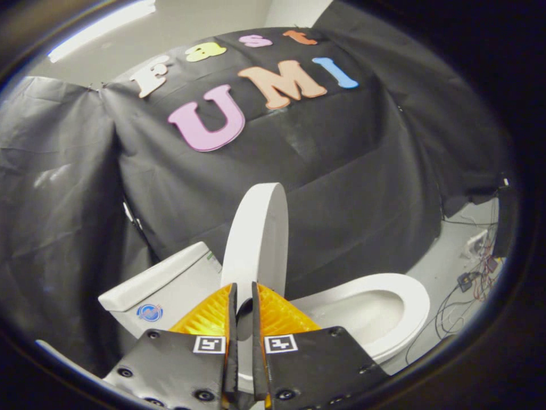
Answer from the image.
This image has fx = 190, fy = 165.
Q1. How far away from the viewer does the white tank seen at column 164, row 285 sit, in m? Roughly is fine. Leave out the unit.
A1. 0.23

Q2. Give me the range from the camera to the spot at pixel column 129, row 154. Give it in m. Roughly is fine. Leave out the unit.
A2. 0.63

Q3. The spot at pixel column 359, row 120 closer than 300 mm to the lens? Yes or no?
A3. No

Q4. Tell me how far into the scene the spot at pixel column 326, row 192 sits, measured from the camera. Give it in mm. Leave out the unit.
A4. 696

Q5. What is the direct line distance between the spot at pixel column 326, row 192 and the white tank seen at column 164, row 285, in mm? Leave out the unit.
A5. 629

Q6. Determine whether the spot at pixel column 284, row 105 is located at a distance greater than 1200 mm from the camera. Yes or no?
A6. No

